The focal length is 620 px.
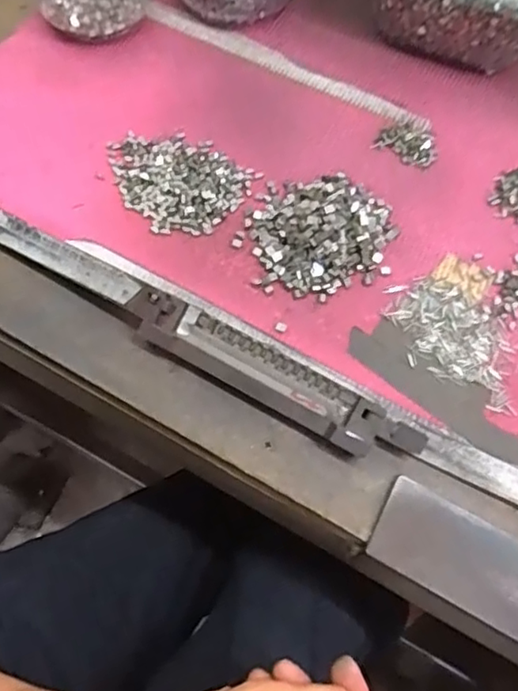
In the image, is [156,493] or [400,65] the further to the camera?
[156,493]

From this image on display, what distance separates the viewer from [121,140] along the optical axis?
1.405 ft

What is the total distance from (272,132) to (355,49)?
115mm

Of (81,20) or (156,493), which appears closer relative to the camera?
(81,20)

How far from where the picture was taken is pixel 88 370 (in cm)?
36.7

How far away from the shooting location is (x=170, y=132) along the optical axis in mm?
436

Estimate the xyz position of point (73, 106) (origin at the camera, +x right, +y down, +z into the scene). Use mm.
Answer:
(-132, -169, 438)

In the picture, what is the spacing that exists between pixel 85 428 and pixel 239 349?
0.62m

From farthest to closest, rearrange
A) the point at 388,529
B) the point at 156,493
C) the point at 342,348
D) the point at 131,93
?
the point at 156,493
the point at 131,93
the point at 342,348
the point at 388,529

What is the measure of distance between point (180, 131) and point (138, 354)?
16.8cm

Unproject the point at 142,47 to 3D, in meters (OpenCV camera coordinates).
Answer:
(-0.088, -0.224, 0.466)

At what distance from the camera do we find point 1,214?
390 millimetres

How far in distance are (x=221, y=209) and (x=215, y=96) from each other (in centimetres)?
10.1

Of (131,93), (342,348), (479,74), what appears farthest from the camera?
(479,74)

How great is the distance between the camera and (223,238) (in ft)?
1.33

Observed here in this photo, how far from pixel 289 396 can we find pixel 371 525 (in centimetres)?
8.4

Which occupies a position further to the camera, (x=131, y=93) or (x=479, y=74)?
(x=479, y=74)

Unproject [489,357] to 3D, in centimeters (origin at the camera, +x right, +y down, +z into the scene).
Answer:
(14.2, 0.7, 38.4)

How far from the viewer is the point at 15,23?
18.79 inches

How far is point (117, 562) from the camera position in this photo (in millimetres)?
510

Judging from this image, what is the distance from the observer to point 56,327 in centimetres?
37.9

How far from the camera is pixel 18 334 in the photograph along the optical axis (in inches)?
14.75
